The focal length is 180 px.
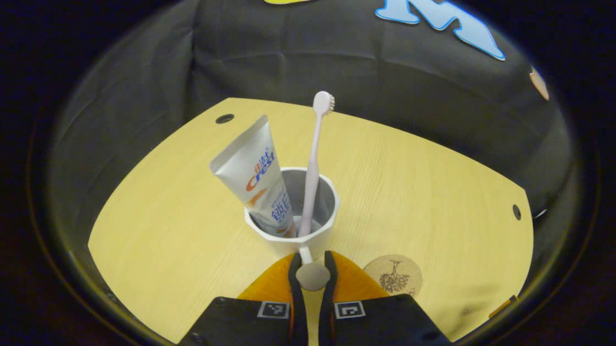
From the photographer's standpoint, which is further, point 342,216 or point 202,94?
point 202,94

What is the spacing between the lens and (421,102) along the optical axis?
0.409 metres

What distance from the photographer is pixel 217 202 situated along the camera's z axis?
29.5 cm

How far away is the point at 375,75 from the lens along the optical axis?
42.9cm

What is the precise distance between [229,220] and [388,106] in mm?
556

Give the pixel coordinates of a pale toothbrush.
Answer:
(313, 160)

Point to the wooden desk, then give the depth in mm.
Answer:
(176, 220), 260 mm

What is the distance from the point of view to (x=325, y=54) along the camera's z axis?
1.466 ft

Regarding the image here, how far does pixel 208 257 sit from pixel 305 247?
0.194m

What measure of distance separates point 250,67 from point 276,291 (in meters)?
0.810

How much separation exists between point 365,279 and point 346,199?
0.215 meters

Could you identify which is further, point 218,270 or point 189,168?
point 189,168

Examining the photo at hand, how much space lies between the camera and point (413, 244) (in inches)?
8.97

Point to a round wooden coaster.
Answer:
[393, 274]

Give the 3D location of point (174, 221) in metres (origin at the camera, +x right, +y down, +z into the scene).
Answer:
(-0.267, 0.106, 0.258)

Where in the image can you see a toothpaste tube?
[256, 171]

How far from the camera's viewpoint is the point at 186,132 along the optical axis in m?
0.463

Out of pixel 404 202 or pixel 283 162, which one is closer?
pixel 404 202

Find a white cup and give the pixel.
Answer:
(293,236)

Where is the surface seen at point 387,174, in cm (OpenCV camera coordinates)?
(16.8, 0.3, 34.1)

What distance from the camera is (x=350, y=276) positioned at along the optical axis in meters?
0.097

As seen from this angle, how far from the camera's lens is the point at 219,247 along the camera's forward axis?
23.3 cm
